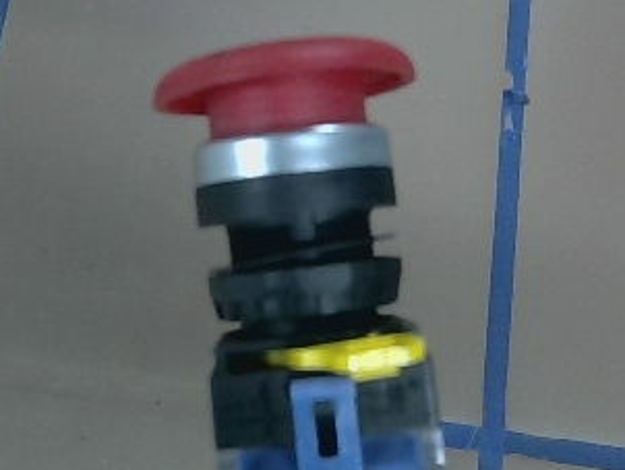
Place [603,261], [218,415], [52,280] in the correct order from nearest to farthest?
[218,415]
[52,280]
[603,261]

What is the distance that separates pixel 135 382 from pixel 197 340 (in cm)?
3.1

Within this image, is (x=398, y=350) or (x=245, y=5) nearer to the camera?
(x=398, y=350)

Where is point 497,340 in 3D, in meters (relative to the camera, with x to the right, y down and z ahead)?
(0.079, 0.045, 0.417)

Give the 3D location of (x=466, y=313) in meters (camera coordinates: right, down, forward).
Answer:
(0.066, 0.034, 0.418)

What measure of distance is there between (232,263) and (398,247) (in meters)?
0.295

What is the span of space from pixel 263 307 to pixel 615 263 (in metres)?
0.336

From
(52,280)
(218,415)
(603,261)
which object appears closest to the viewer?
(218,415)

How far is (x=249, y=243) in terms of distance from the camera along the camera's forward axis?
0.420 ft

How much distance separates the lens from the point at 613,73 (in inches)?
17.88

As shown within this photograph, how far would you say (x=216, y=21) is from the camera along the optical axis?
0.436 metres

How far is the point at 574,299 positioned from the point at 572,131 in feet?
0.254

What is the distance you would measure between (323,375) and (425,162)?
1.038ft

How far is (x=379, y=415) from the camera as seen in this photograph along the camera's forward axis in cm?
12.5

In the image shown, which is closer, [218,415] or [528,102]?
[218,415]

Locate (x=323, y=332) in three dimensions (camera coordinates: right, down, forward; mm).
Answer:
(1, 13, 128)

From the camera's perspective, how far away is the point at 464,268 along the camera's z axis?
1.388 feet

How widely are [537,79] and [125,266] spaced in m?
0.207

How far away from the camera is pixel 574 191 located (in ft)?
1.436

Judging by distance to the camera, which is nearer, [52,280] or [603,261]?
[52,280]

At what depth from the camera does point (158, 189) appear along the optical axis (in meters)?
0.414

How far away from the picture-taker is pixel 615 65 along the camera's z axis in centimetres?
45.5

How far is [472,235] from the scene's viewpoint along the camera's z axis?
0.427 m
